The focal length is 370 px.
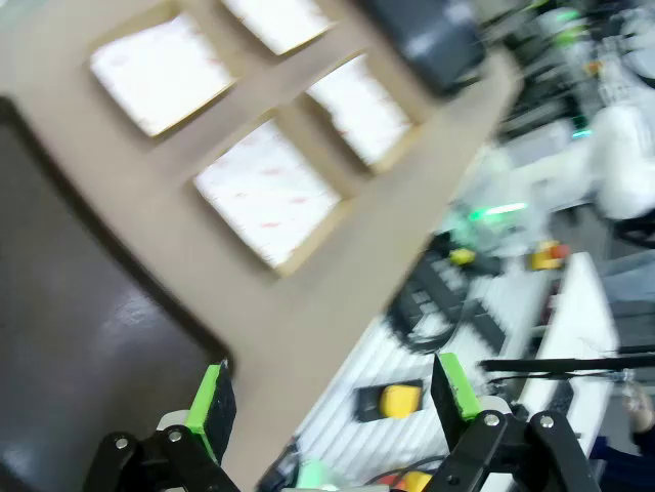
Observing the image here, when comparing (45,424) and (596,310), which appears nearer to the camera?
(45,424)

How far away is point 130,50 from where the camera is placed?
33.9 centimetres

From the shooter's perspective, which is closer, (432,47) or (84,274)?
(84,274)

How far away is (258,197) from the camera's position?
1.299 ft

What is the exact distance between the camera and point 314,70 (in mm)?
453

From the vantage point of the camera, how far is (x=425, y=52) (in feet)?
1.838

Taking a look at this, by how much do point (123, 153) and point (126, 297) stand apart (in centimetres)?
14.6

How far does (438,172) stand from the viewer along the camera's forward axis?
0.540m

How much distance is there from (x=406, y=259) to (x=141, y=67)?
40.9cm

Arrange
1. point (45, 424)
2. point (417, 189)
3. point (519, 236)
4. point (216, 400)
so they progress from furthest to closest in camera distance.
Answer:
point (519, 236) → point (417, 189) → point (45, 424) → point (216, 400)

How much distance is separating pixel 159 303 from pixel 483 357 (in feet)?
2.289

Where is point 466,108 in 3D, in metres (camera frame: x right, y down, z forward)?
(0.251, -0.257, 0.601)

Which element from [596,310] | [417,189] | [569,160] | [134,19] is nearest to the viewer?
[134,19]

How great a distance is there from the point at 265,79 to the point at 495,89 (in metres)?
0.509

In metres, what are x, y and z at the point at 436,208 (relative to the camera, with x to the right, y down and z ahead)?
(0.162, -0.062, 0.528)

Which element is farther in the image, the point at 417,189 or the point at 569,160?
the point at 569,160

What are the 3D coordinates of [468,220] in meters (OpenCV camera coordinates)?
(0.309, -0.066, 0.768)

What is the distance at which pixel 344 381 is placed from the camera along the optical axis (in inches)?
22.86

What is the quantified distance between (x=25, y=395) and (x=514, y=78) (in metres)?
1.017

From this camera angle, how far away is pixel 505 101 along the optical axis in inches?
26.63

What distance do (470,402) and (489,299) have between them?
76.6cm

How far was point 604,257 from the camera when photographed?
245.4 centimetres

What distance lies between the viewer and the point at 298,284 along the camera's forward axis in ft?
1.338
